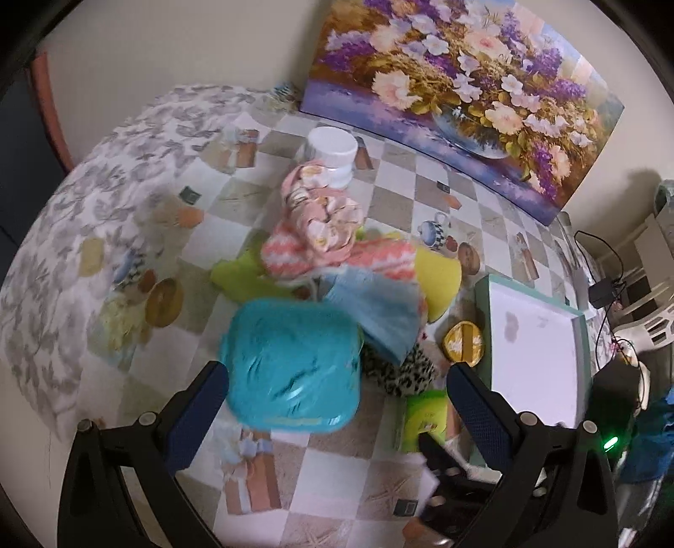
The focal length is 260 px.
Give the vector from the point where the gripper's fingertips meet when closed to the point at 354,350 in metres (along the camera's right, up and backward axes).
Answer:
(0.011, -0.003, -0.027)

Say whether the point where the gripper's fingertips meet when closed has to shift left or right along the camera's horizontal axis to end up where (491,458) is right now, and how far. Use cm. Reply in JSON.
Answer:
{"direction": "right", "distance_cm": 5.2}

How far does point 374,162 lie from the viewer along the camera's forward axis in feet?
1.205

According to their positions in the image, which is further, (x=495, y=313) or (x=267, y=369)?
(x=495, y=313)

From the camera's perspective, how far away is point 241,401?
0.129 m

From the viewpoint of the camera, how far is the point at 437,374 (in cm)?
25.2

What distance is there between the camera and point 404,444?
19.6 cm

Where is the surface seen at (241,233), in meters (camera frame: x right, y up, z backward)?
(-0.105, 0.062, -0.269)

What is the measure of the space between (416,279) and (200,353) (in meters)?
0.210

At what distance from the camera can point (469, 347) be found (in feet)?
0.823

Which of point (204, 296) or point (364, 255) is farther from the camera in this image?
point (204, 296)

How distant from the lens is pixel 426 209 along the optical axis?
1.136 ft

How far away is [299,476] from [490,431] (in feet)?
0.607

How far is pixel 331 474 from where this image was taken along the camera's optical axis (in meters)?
0.189

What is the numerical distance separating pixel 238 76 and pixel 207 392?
62.9 centimetres

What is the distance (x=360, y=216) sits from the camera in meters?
0.223

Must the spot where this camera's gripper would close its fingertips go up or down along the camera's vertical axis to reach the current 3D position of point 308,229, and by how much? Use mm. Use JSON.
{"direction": "up", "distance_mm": 81}

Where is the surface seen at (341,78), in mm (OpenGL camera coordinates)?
(10, 364, -336)

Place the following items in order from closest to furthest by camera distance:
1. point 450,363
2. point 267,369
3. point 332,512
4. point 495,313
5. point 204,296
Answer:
point 267,369 → point 332,512 → point 204,296 → point 450,363 → point 495,313

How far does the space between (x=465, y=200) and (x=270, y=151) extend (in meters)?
0.323

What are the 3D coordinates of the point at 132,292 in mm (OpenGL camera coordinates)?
(-209, -3, -206)

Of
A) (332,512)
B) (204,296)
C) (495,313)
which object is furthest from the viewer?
(495,313)

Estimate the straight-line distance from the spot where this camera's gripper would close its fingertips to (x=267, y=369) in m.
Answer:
0.041

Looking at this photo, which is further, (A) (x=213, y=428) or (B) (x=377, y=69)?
(B) (x=377, y=69)

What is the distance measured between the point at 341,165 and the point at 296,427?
21.6cm

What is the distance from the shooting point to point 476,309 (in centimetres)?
29.0

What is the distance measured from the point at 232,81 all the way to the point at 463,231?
57.8cm
